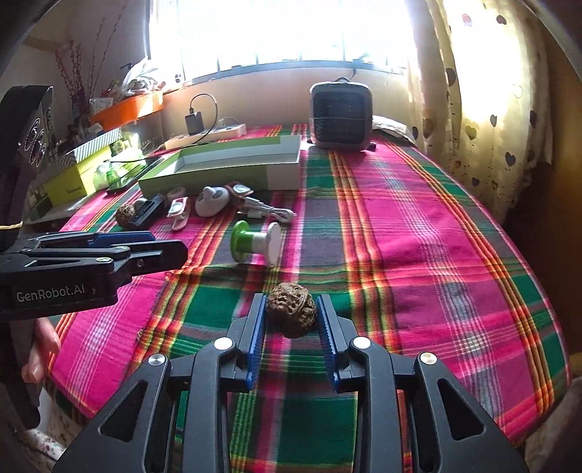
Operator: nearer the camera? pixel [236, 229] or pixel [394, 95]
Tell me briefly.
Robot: Pixel [236, 229] sits closer.
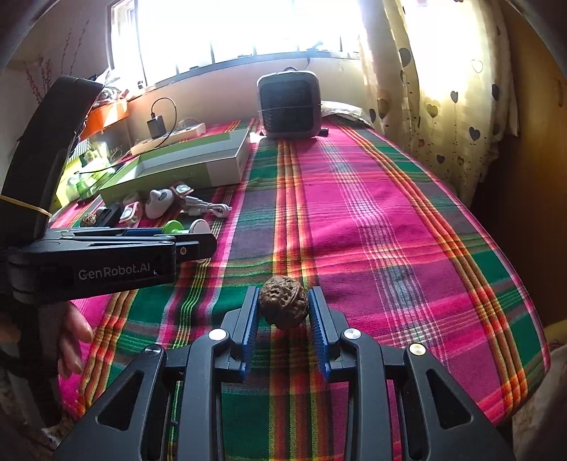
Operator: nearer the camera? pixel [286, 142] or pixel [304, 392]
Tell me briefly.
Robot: Pixel [304, 392] sits closer.
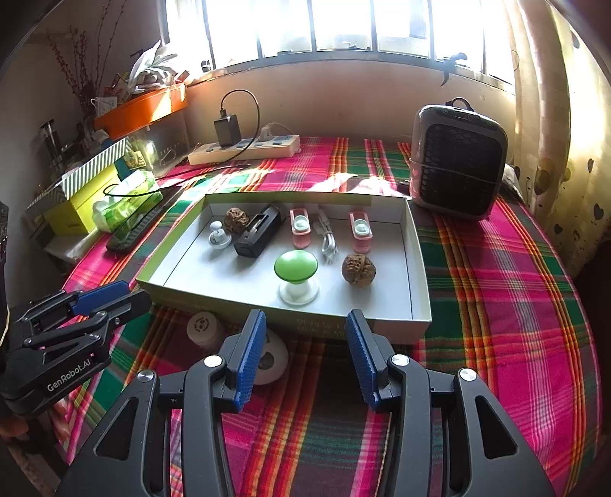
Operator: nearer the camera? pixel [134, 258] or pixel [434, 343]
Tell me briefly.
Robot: Pixel [434, 343] sits closer.
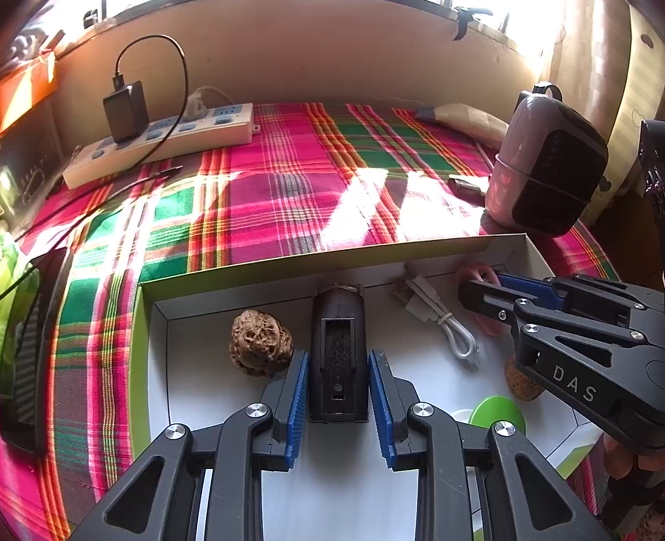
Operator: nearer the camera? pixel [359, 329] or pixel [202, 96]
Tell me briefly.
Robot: Pixel [359, 329] sits closer.
